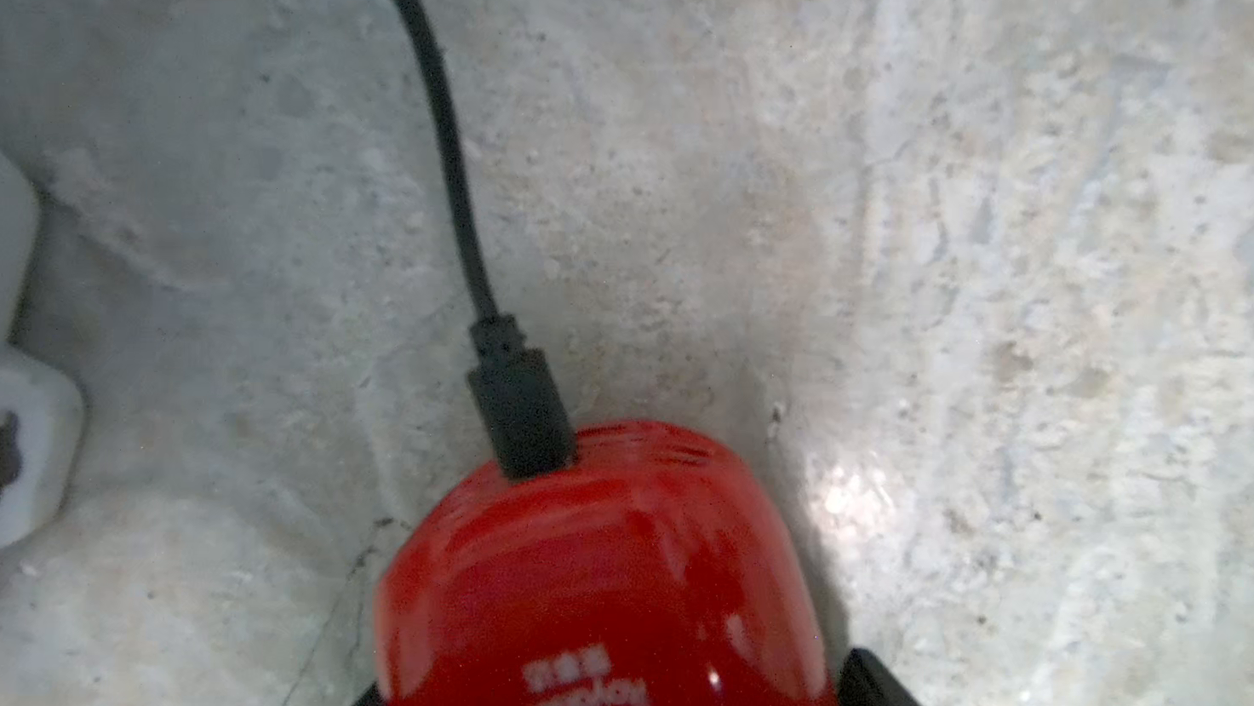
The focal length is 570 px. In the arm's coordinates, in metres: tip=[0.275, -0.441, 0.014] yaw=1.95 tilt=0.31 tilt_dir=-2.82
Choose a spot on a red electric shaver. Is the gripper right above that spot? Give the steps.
Red electric shaver: pixel (604, 622)
Going straight down, the gripper lands at: (633, 652)
Error right in the image ≈ -0.004 m
Error up in the image ≈ 0.027 m
Image right, in the arm's axes = (cos(yaw), sin(yaw)) = (cos(1.95), sin(1.95)) = (-0.370, 0.929)
Image up, in the arm's axes = (-sin(yaw), cos(yaw)) = (-0.929, -0.370)
Move = error right × image right + error up × image up = -0.004 × (-0.370, 0.929) + 0.027 × (-0.929, -0.370) = (-0.024, -0.014) m
Goal = tip + move = (0.275, -0.441) + (-0.024, -0.014) = (0.251, -0.455) m
Distance to move = √((-0.024)² + (-0.014)²) = 0.028 m
Lined up (within 0.02 m)? 0.028 ≥ 0.02, so no
